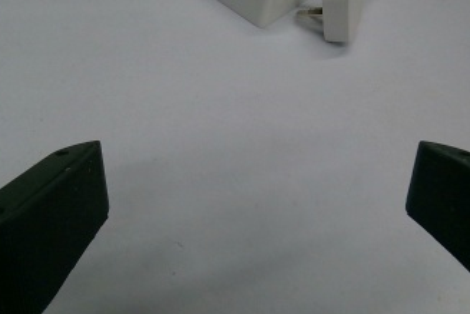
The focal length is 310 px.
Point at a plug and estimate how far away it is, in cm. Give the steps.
Position in the image: (340, 10)
Opposite edges: (307, 10), (361, 10)
Apparent span = 361 − 307 = 54 px
Real span ≈ 3.4 cm
Distance = focal length × real span ÷ apparent span = 310 × 3.4 ÷ 54 = 19.5 cm
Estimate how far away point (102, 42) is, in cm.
16.7
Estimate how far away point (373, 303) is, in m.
0.121
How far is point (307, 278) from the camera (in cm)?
12.1
